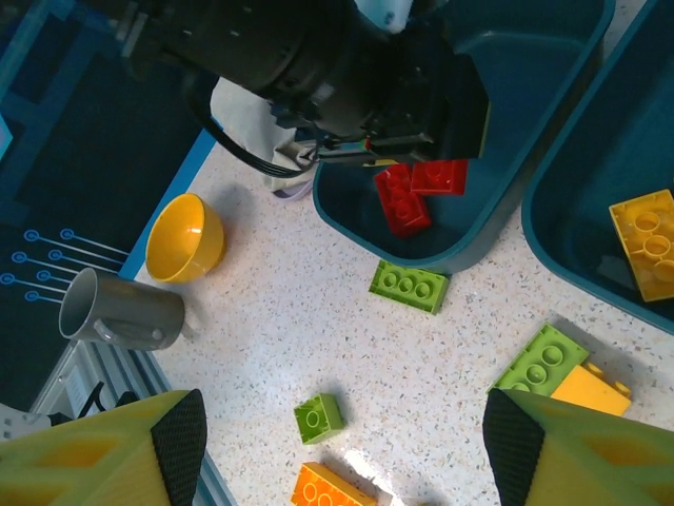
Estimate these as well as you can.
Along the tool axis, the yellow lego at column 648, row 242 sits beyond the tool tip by 6.1 inches.
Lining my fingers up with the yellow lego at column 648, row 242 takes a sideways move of 7.2 inches right.
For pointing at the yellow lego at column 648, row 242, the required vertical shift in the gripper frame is down.
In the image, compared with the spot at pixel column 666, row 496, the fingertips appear higher.
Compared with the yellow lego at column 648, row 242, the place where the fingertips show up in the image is lower.
